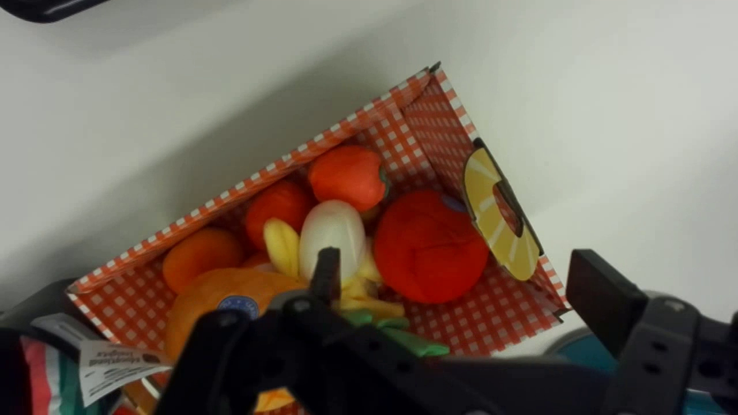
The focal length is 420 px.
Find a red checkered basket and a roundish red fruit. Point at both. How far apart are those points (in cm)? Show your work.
Red checkered basket: at (450, 127), depth ≈ 24.9 cm
Roundish red fruit: at (429, 247), depth ≈ 27.9 cm
Gap across the image ≈ 7.4 cm
Depth gap = 27.9 − 24.9 = 3.0 cm
Total distance = √(gap across the image² + depth gap²) = √(7.4² + 3.0²) = 8.0 cm
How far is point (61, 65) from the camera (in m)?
0.31
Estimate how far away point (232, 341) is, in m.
0.10
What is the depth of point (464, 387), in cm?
7.8
